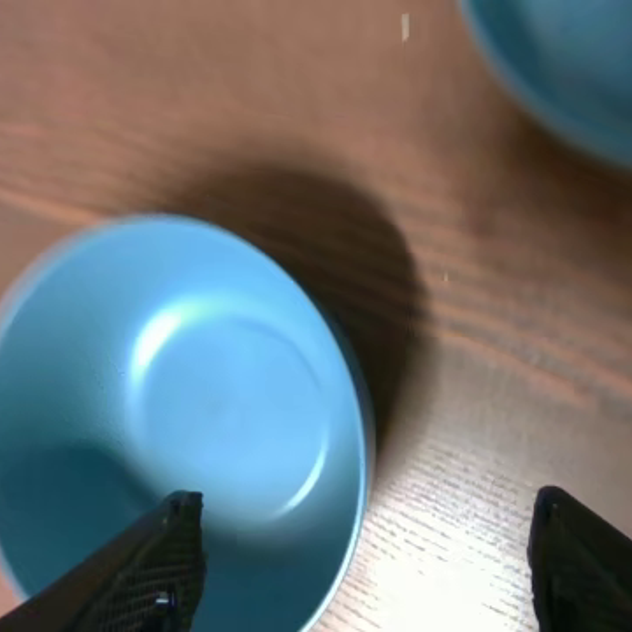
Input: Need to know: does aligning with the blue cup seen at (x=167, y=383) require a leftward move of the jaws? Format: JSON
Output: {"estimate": true}
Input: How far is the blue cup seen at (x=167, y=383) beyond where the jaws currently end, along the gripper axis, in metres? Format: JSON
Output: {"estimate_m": 0.164}
